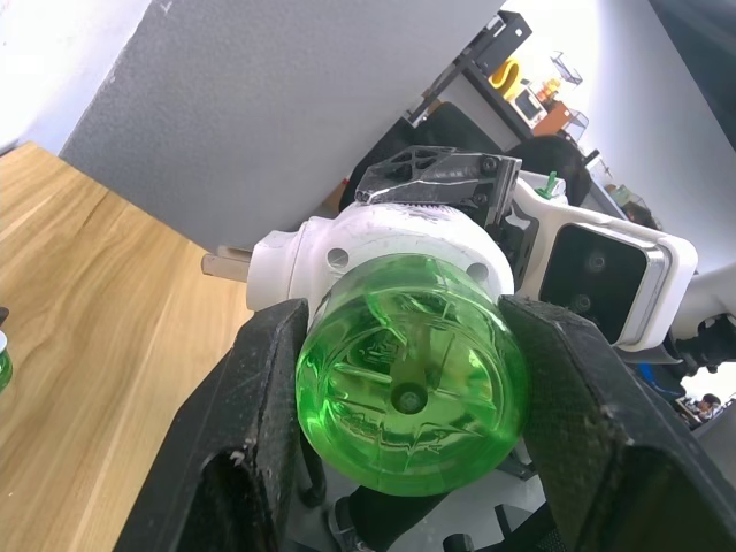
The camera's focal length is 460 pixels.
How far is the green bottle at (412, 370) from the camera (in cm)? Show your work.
Real span ≈ 4.8 cm
Opposite edges: (412, 254), (412, 495)
Apparent span = 495 - 254 = 241 px
Distance from the camera = focal length * real span / apparent span = 460 * 4.8 / 241 = 9.2 cm
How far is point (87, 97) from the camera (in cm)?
63.8
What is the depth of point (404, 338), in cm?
8.2
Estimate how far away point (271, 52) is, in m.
0.68
